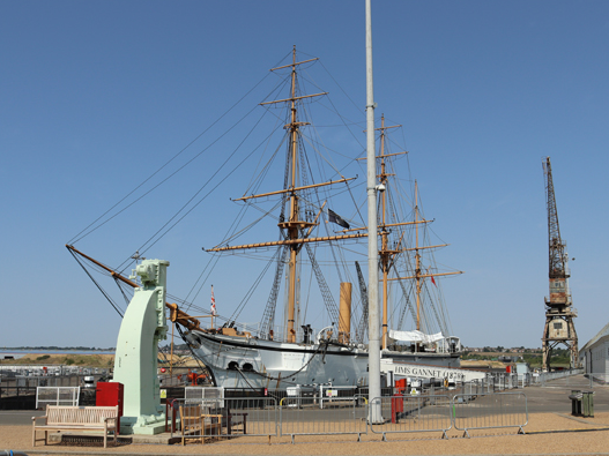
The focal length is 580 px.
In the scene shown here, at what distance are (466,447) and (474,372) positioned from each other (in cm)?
2026

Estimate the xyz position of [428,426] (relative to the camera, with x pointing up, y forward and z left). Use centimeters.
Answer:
(-507, 1472, -315)

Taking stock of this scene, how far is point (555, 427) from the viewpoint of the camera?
14276mm

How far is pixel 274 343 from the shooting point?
28824 millimetres

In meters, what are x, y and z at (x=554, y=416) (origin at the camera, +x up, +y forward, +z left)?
(-5.70, 17.42, -7.55)

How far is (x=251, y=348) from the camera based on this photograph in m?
28.2

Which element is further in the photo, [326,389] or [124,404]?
[326,389]

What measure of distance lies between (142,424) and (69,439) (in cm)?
161

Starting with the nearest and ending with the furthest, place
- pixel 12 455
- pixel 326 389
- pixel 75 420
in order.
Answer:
1. pixel 12 455
2. pixel 75 420
3. pixel 326 389

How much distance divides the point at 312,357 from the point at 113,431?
17.0 meters

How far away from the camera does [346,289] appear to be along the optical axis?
38876 millimetres

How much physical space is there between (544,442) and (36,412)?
18.2 meters

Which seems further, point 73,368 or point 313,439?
point 73,368

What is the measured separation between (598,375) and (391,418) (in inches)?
1425

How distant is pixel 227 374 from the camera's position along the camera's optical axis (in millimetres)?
27979

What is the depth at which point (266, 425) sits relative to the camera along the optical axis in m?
15.4

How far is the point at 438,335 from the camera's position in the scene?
52.9 m

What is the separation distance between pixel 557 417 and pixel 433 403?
4.34 metres

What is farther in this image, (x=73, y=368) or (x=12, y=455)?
(x=73, y=368)

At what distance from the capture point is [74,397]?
18712 mm

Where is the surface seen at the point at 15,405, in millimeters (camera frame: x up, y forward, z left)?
(-7498, 24542, 12163)

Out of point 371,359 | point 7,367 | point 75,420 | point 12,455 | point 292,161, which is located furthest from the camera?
point 7,367

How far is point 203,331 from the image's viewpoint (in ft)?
90.0
